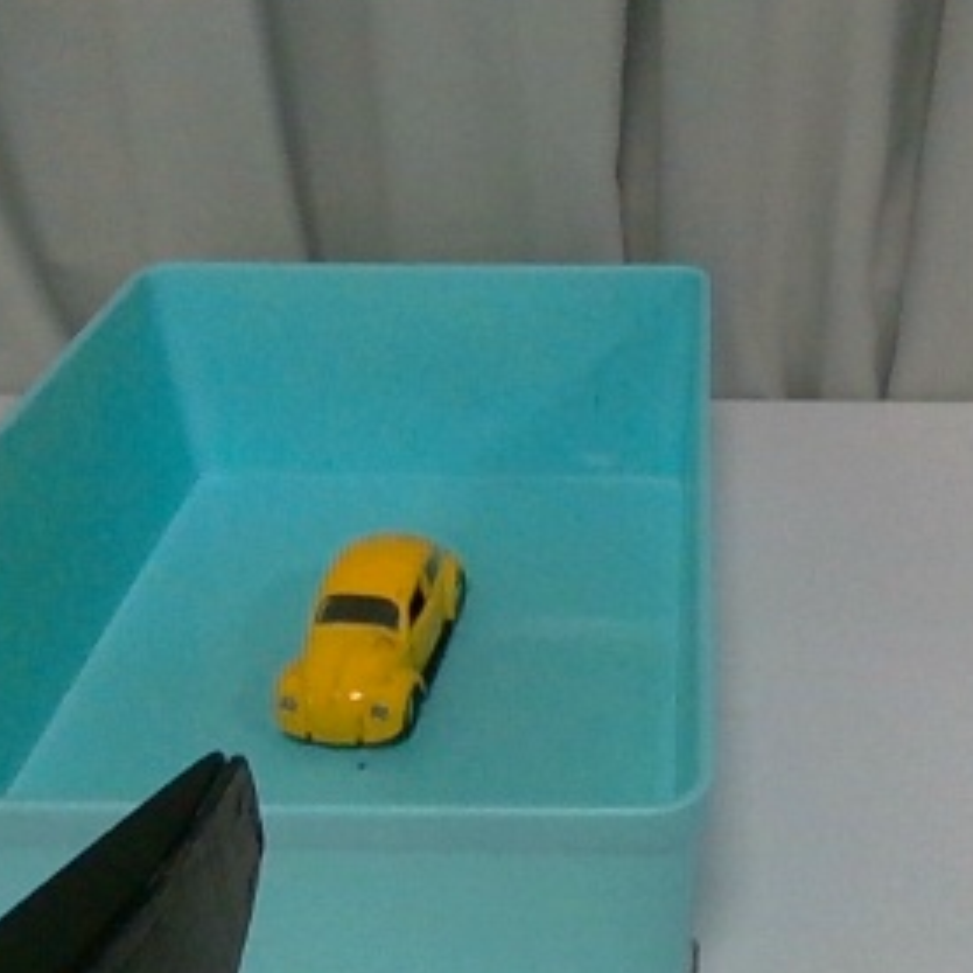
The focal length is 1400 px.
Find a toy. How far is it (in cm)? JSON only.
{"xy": [390, 593], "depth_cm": 46.8}
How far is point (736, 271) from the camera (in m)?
0.63
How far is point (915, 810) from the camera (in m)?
0.46
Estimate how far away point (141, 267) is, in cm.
63.6
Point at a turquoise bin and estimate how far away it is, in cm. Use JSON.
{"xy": [82, 624], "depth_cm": 50.6}
